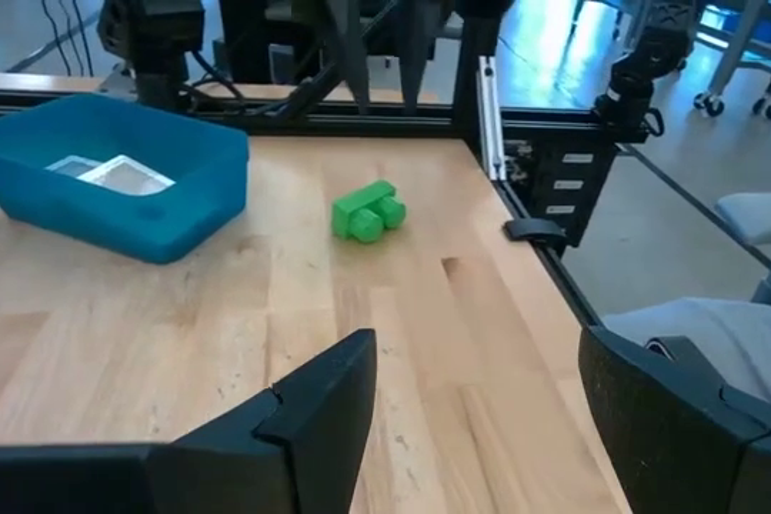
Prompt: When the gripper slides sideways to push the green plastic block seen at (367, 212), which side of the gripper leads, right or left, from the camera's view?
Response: Left

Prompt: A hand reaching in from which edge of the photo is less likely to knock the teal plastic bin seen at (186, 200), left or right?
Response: Right

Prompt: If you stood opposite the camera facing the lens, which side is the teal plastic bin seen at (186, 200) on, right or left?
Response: Right

